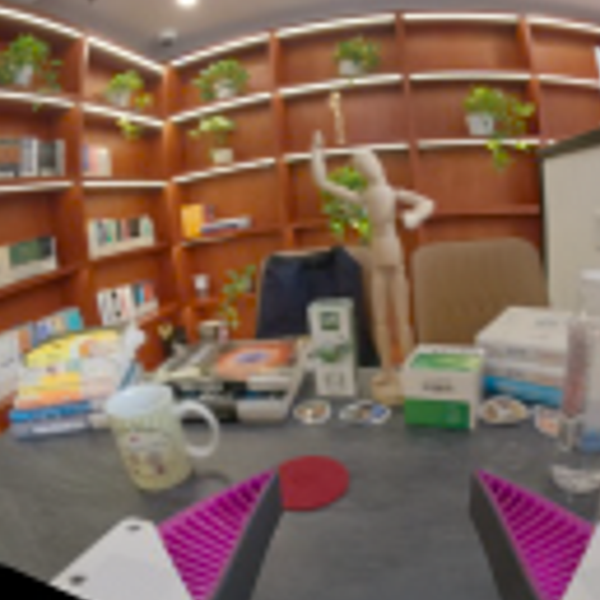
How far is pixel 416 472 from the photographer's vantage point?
379mm

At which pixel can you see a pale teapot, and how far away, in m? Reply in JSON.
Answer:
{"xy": [155, 425], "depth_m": 0.375}

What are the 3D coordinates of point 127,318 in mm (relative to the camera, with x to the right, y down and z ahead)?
(-1050, 102, 2301)

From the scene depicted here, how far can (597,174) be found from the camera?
0.788 meters

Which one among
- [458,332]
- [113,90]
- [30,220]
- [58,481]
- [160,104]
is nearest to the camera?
[58,481]

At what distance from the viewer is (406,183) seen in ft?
7.434

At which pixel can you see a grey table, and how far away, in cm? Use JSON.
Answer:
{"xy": [383, 565], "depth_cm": 26.5}

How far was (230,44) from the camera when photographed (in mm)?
2195

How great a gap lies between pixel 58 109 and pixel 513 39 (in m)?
2.642

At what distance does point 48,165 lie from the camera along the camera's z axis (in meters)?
1.602

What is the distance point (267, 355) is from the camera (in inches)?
25.85

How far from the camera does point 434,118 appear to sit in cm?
214.4

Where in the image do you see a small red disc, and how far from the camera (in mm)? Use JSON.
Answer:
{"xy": [313, 481], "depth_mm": 389}

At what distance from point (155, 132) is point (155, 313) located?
4.047 ft

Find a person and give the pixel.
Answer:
(383, 239)

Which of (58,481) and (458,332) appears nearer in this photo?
(58,481)

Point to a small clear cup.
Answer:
(579, 462)

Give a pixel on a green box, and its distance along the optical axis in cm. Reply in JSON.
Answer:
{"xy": [439, 383], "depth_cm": 43.7}

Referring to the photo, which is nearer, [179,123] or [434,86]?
[434,86]

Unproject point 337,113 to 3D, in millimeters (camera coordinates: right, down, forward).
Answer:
(185, -1107, 2237)

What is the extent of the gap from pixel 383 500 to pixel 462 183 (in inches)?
87.71

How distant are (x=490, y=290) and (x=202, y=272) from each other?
84.62 inches

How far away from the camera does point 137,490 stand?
1.321 feet
